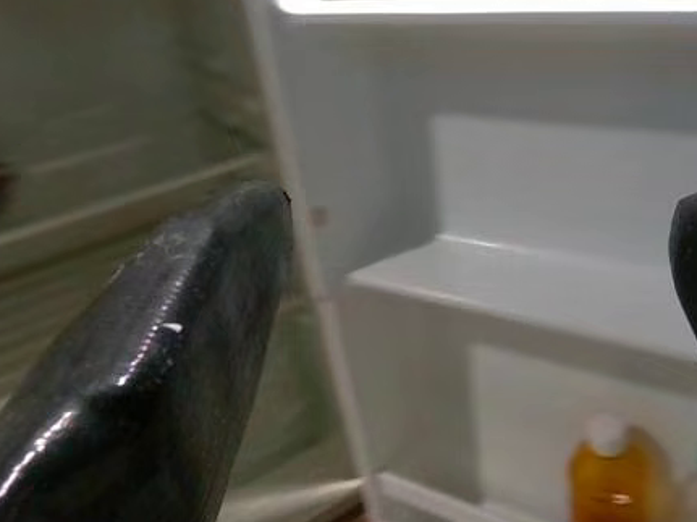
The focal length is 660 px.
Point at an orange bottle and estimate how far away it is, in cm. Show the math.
Location: (607, 490)
Endpoints: (571, 486), (654, 486)
Size in the image = 654 - 571 = 83 px
Physical size ≈ 6.4 cm
Depth = focal length * physical size / size in the image = 660 * 6.4 / 83 = 50.9 cm
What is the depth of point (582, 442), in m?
0.542
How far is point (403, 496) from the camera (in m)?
0.608
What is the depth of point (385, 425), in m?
0.587
